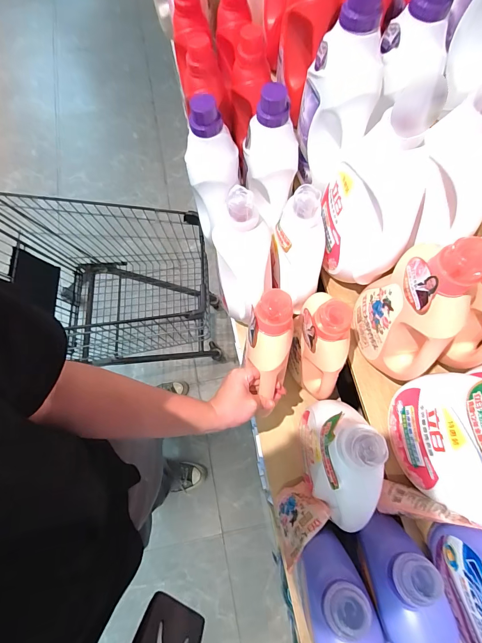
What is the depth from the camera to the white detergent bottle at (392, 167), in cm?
51.8
